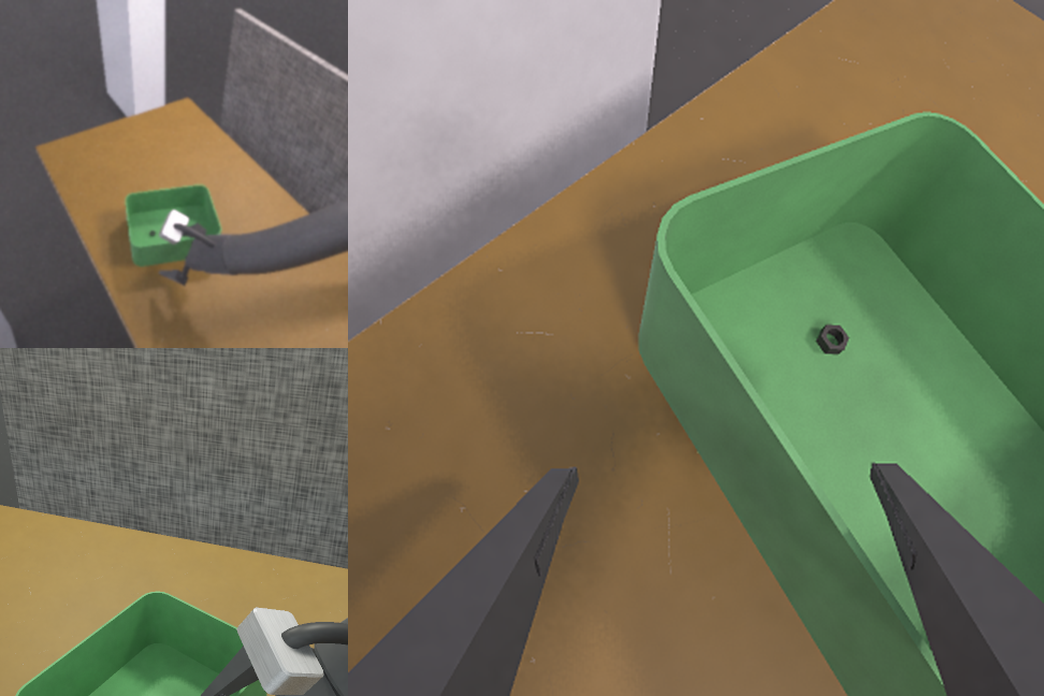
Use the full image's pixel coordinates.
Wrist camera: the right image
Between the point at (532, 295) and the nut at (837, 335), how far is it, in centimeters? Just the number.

14.4

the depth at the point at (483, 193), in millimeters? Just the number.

664

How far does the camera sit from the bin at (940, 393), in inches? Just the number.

8.8

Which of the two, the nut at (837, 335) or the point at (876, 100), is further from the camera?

point at (876, 100)

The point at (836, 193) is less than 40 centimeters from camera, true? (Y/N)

Y

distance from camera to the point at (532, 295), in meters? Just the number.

0.208

